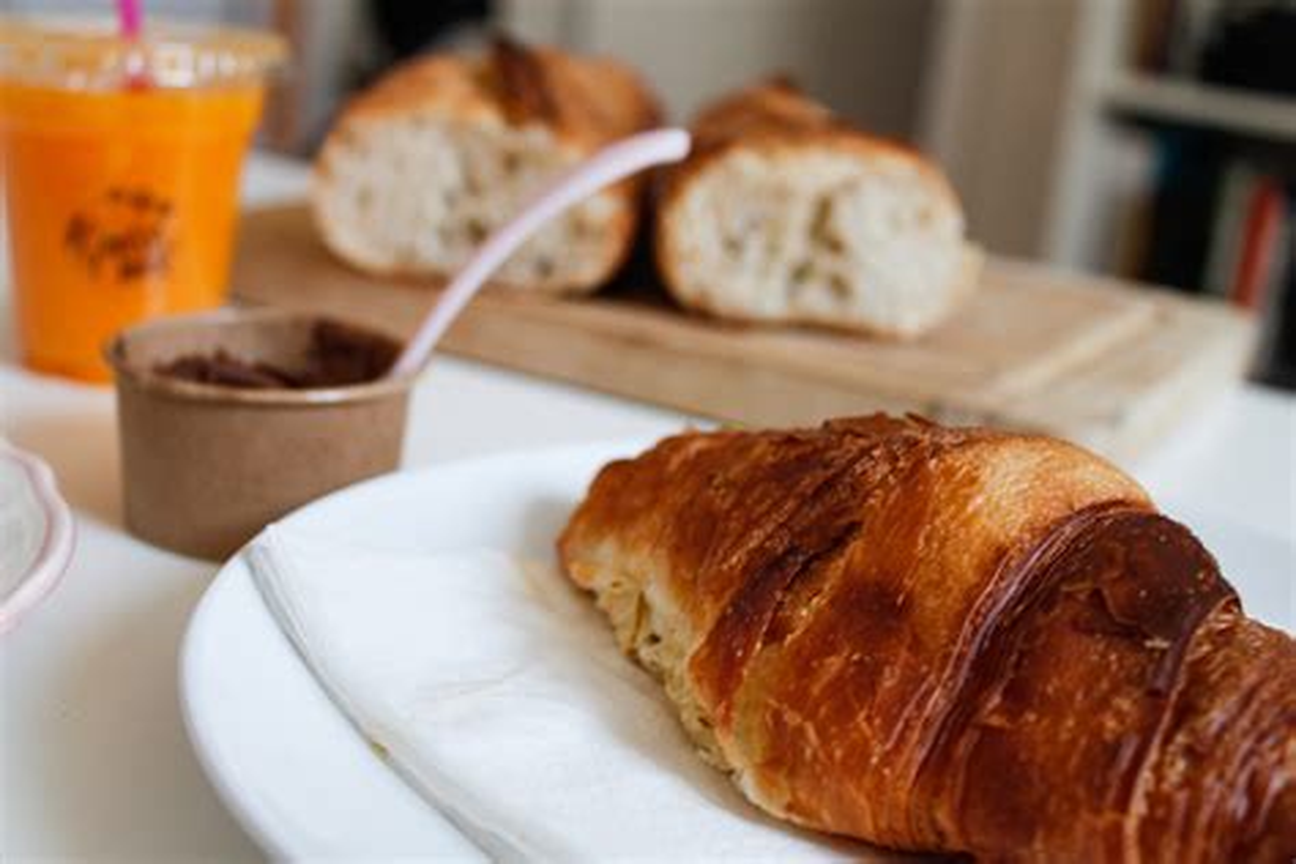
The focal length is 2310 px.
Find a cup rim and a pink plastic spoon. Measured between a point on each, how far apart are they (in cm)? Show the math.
Cup rim: at (233, 392), depth ≈ 54.7 cm
Pink plastic spoon: at (531, 222), depth ≈ 56.4 cm
Difference across the image ≈ 8.1 cm
Depth difference = 56.4 - 54.7 = 1.7 cm
Distance = √(difference across the image² + depth difference²) = √(8.1² + 1.7²) = 8.3 cm
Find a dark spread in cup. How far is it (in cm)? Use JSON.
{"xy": [302, 375], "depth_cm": 60.1}
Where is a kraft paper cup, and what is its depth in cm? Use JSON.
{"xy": [241, 430], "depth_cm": 55.3}
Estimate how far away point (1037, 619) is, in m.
0.444
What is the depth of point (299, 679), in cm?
47.1
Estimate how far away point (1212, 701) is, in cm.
42.8
